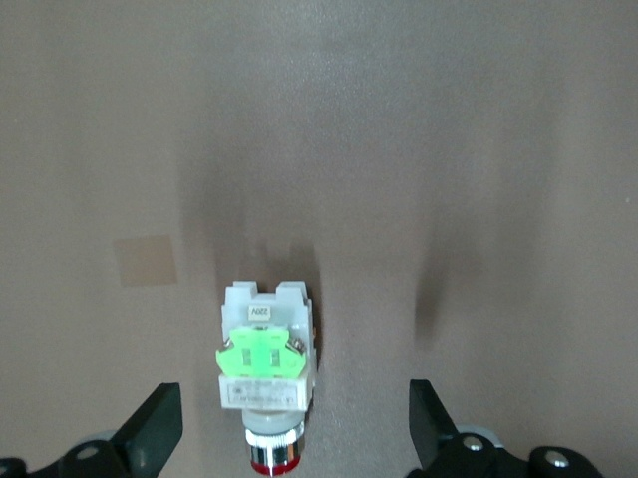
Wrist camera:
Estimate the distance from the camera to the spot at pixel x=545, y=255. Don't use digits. one hundred fifty-nine millimetres
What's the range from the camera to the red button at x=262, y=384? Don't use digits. one hundred fifty-three millimetres
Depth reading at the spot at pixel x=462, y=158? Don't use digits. one hundred fifty-seven millimetres
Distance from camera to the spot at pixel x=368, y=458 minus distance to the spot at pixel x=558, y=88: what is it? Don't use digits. thirty-four millimetres
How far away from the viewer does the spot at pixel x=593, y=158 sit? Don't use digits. one hundred fifty-one millimetres
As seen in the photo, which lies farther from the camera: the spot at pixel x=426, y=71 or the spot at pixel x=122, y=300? the spot at pixel x=122, y=300
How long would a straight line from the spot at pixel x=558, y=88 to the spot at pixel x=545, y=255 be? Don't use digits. sixty-six millimetres
